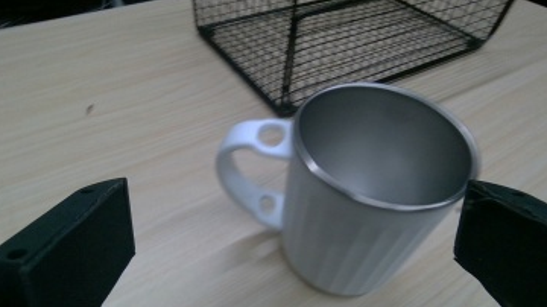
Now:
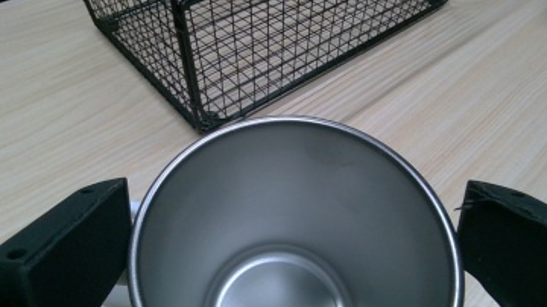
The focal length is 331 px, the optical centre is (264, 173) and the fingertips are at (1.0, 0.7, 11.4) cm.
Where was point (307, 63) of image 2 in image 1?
[370, 74]
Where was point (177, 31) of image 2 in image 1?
[290, 33]
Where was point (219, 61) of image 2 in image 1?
[308, 63]
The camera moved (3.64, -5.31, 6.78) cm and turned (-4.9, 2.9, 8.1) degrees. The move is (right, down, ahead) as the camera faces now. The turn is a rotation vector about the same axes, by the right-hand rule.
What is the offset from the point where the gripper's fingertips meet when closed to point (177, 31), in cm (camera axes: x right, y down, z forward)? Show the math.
In image 1: (290, 33)
Lens distortion: small
With the camera's turn undone = (290, 33) rotated by (4.9, -2.9, -8.1) degrees = (251, -3)
Parallax in x = 251 − 177 = 74 px
Pixels from centre = 251 − 264 = -13 px
Depth = (focal length × move right − pixels from centre × move ahead) ÷ parallax = (331 × 3.64 − (-13) × 6.78) ÷ 74 = (1204.84 − (-88.14)) ÷ 74 = 1292.98 ÷ 74 = 17.5 cm
Right of the camera = (x − centre x) × depth ÷ focal length = (177 − 264) × 17.5 ÷ 331 = -4.6 cm
Down from the camera = (y − centre y) × depth ÷ focal length = (31 − 173) × 17.5 ÷ 331 = -7.5 cm
From the fingertips = (right, down, depth) − fingertips = (-4.6, -7.5, 17.5) − (1.0, 0.7, 11.4) = (-5.6, -8.2, 6.1) cm
Between the fingers? no
